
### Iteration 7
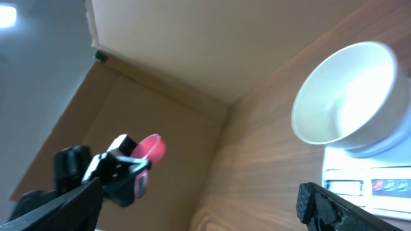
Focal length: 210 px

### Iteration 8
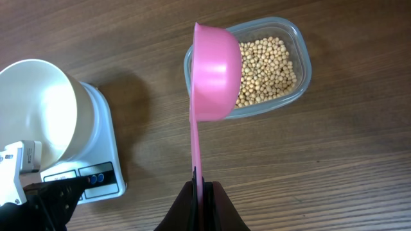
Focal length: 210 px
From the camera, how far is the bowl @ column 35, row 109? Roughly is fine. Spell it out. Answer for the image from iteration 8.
Thirty-six centimetres

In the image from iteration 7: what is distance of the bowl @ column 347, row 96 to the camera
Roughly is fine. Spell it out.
Thirty-six centimetres

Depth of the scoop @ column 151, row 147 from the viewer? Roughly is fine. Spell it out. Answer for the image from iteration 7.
Forty-four centimetres

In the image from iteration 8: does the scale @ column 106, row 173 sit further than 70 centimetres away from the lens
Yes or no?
No

